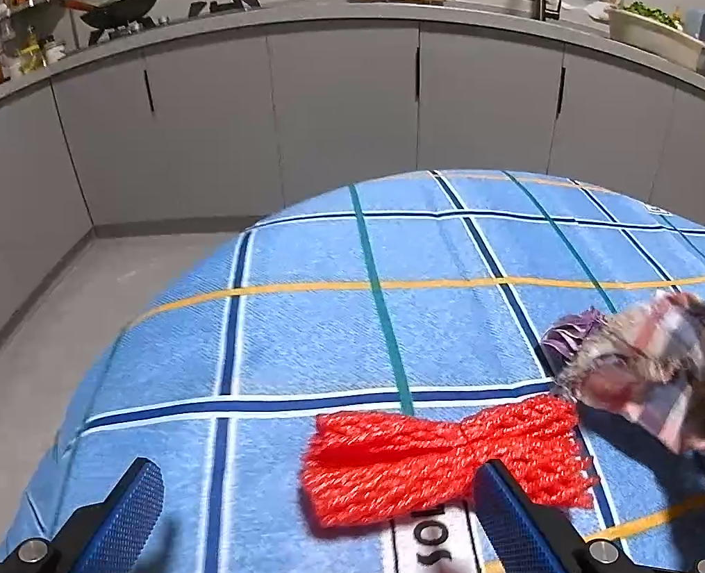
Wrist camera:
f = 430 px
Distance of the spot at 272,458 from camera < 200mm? yep
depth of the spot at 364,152 1283mm
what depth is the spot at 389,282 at 247mm
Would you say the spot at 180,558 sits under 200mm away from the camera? yep
